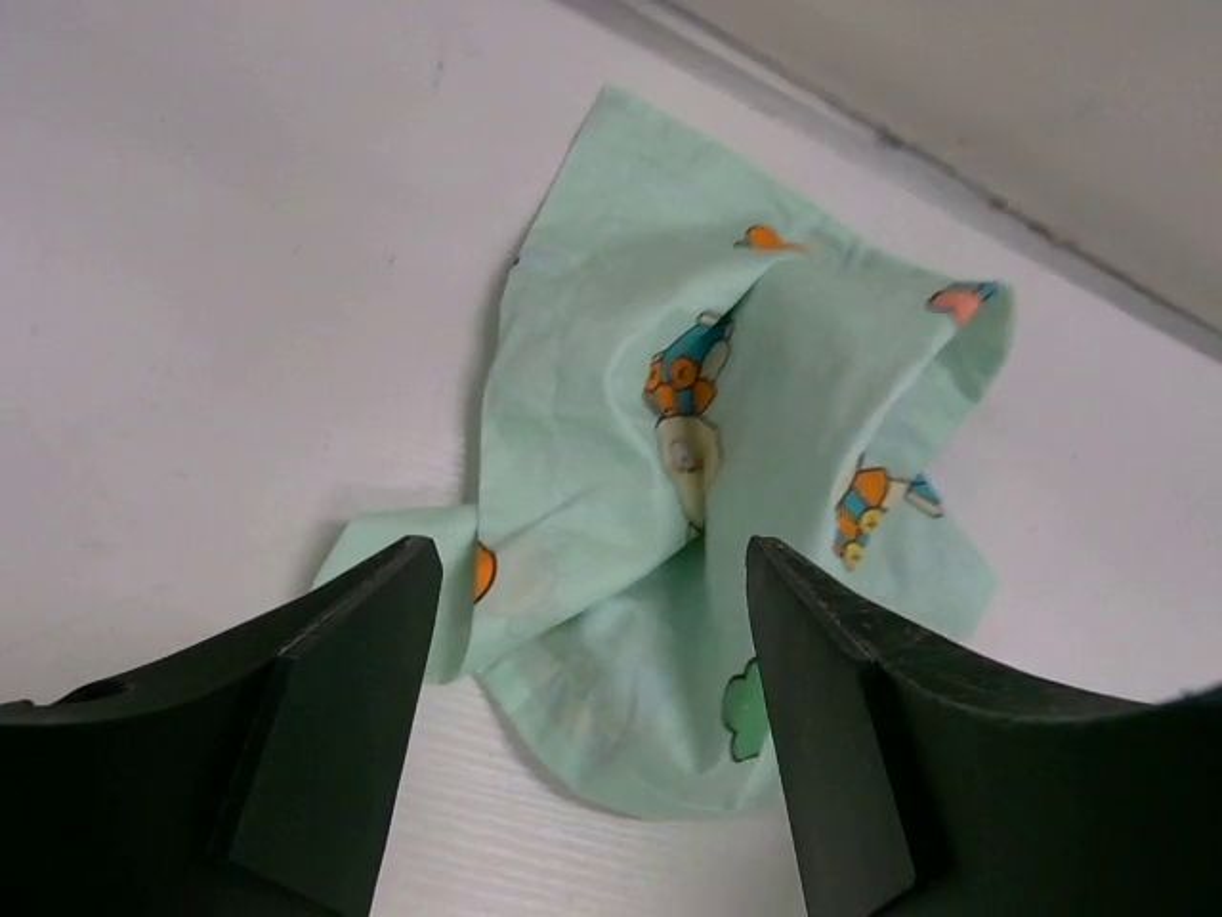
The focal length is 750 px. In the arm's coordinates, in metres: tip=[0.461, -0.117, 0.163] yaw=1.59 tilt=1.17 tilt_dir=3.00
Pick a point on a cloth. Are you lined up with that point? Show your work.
Cloth: at (718, 373)
Where the gripper would land if lowered vertically: (465, 599)
Gap right in the picture ~ 0.096 m
Gap up in the picture ~ 0.093 m
Picture right, in the arm's axes = (cos(yaw), sin(yaw)) = (cos(1.59), sin(1.59)) = (-0.019, 1.000)
Picture up, in the arm's axes = (-sin(yaw), cos(yaw)) = (-1.000, -0.019)
Move = gap right * picture right + gap up * picture up = 0.096 * (-0.019, 1.000) + 0.093 * (-1.000, -0.019) = (-0.095, 0.094) m
Target = tip + move = (0.461, -0.117) + (-0.095, 0.094) = (0.366, -0.023) m
Length of the move = sqrt((-0.095)**2 + 0.094**2) = 0.134 m
Lined up (within 0.02 m)? 0.134 >= 0.02, so no
